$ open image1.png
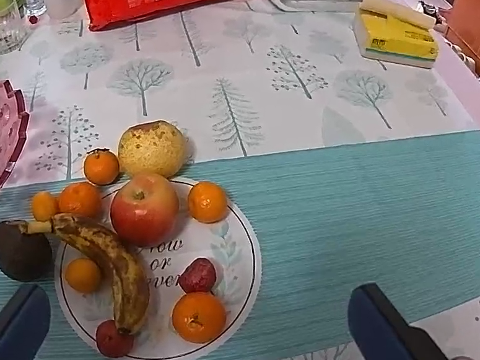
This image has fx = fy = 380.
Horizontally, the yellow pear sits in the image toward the left.
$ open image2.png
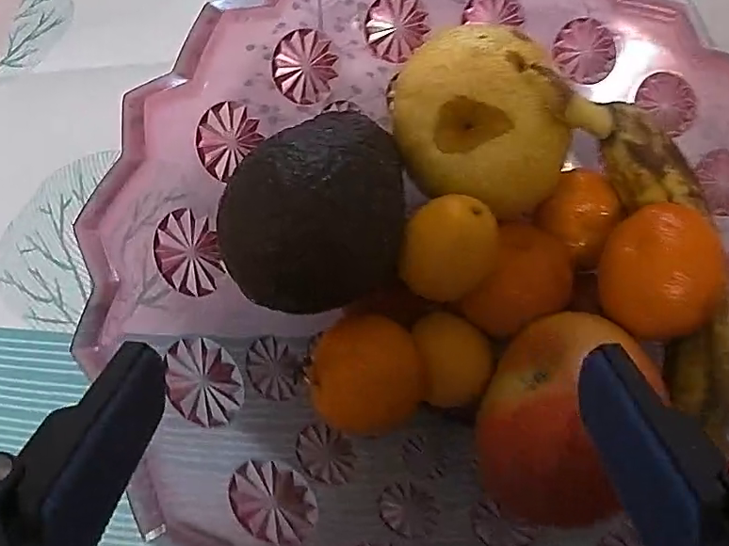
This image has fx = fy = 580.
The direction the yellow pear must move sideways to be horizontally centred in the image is left.
